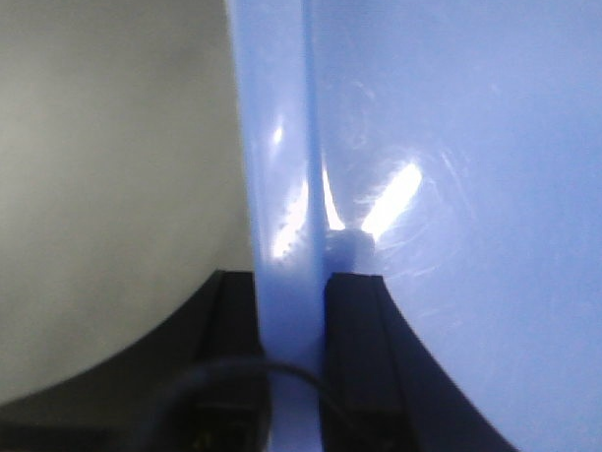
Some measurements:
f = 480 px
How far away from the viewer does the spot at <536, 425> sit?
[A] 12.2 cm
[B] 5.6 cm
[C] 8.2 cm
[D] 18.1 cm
D
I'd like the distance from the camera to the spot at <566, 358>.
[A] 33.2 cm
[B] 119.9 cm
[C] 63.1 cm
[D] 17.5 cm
D
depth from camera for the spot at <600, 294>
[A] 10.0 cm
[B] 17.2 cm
B
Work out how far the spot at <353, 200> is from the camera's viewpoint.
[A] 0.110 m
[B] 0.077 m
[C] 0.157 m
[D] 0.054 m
C
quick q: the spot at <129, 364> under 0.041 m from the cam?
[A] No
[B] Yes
A
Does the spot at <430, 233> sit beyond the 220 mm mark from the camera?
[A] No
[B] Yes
A
